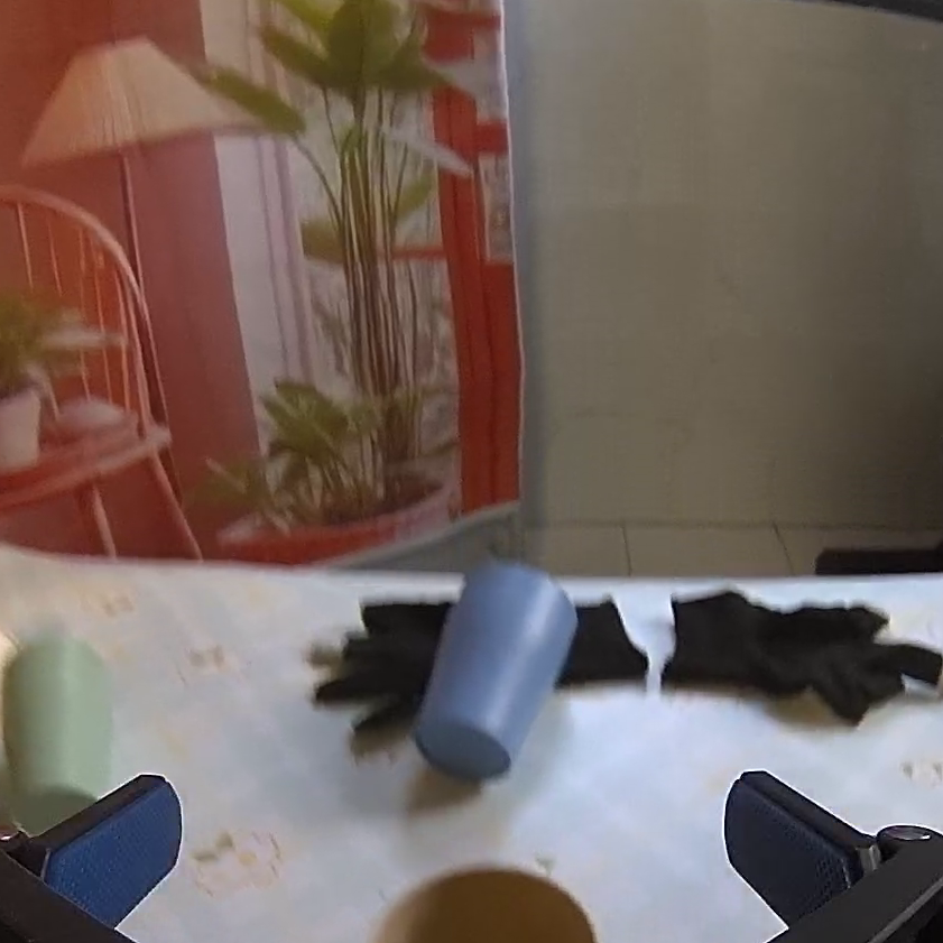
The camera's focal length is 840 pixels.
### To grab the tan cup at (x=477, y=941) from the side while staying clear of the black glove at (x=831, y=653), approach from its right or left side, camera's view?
left

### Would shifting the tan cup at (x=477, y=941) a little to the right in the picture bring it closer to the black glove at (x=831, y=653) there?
yes

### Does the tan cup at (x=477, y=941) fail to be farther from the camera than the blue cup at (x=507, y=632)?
yes

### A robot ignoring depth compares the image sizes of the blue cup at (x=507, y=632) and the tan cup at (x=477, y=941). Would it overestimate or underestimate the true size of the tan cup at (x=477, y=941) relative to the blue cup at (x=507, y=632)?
overestimate

